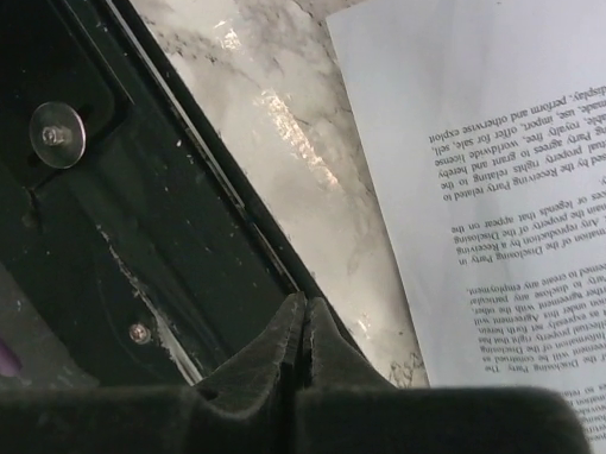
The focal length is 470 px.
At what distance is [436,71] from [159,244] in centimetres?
14.4

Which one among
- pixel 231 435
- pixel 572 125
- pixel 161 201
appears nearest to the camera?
pixel 231 435

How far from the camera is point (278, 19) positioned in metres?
0.190

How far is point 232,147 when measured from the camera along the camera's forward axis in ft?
0.676

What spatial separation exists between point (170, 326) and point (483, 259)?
149 millimetres

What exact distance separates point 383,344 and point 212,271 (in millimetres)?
85

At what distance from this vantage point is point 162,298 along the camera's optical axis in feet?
0.746

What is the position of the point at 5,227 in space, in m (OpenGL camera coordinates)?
(-0.153, 0.000, -0.245)

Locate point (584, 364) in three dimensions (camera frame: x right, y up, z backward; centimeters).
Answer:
(11.0, -5.3, -17.3)

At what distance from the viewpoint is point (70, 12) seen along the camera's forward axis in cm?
21.1

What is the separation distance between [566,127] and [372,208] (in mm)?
77

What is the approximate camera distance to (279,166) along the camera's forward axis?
7.95 inches

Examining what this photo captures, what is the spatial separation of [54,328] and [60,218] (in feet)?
0.200

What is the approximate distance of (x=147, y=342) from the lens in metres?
0.234

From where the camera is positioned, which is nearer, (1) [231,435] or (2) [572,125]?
(1) [231,435]

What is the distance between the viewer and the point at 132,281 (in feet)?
0.754

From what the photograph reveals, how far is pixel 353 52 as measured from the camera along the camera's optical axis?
0.163 m

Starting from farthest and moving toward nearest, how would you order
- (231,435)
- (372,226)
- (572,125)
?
1. (372,226)
2. (572,125)
3. (231,435)

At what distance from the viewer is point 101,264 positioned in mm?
233

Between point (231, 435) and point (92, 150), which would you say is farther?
point (92, 150)

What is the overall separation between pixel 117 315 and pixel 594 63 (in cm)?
22.9

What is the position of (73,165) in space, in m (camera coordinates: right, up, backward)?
(-0.108, 0.029, -0.224)
